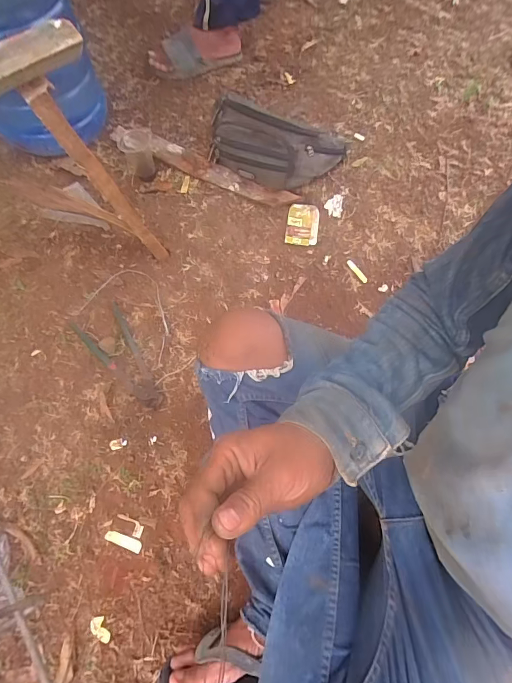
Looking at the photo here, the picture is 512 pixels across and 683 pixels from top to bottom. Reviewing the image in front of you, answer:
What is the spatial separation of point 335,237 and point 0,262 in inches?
27.56

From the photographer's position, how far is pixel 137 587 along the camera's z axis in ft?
1.87

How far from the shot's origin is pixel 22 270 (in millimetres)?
788

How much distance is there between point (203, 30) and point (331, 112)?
0.38 m

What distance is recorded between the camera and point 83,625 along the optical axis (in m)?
0.55

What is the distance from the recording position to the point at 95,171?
0.57m

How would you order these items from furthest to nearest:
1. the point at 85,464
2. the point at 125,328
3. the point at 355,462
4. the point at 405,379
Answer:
the point at 125,328, the point at 85,464, the point at 405,379, the point at 355,462

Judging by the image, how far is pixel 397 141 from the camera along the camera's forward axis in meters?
0.94

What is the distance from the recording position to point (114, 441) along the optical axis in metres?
0.65

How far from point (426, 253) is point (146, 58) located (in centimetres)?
89.0

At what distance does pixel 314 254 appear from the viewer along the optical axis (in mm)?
816

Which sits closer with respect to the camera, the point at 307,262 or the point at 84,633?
the point at 84,633

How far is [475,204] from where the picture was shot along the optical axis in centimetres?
86.1

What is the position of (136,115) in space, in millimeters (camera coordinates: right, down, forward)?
(-302, -572, 974)

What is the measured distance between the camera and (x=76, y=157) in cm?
53.7

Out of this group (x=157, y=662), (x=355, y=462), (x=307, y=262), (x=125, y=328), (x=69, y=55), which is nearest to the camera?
(x=355, y=462)

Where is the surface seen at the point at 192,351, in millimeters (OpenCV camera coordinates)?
(-119, 19, 724)

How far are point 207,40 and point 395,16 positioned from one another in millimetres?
600

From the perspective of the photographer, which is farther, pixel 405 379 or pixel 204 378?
pixel 204 378

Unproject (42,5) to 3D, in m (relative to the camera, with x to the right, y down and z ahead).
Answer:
(-0.386, -0.608, 0.696)

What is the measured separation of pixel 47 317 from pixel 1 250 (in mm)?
198

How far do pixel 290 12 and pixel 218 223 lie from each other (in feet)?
2.58

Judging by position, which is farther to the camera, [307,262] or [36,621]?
[307,262]
